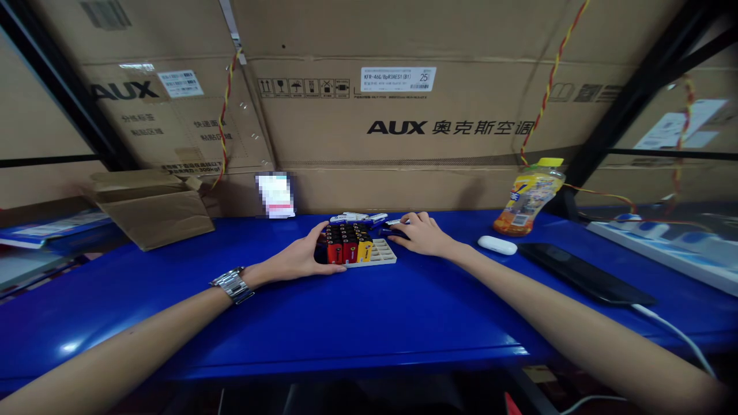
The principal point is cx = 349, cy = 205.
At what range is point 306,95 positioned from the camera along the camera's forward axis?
37.0 centimetres

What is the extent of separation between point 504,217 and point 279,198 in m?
0.555

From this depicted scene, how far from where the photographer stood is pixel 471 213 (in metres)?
0.532

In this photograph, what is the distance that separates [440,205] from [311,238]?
0.415 meters

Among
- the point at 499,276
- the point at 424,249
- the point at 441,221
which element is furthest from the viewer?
the point at 441,221

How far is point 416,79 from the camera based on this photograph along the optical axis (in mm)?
351

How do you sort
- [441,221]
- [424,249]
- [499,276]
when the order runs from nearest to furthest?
[499,276], [424,249], [441,221]

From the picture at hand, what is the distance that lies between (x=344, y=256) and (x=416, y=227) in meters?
0.155

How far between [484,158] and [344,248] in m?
0.461

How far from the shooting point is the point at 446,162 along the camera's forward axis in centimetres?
45.5

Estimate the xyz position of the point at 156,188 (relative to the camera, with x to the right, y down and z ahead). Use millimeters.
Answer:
(-427, -51, 395)

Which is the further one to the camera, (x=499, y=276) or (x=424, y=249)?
(x=424, y=249)

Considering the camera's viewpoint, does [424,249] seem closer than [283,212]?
Yes

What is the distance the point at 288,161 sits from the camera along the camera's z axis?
1.489 feet

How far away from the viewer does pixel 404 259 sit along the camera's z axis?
1.037ft

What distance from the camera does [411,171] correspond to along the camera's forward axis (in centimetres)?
46.8

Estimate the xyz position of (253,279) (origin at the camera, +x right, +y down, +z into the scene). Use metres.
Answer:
(-0.128, 0.130, 0.238)

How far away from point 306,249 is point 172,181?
40.1cm

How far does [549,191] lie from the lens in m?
0.341

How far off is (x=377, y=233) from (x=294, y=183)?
0.908ft

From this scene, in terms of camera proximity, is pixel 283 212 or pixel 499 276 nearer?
pixel 499 276

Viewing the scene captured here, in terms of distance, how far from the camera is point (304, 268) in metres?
0.267

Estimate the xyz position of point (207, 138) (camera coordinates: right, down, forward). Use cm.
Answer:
(-31.6, -19.9, 39.6)
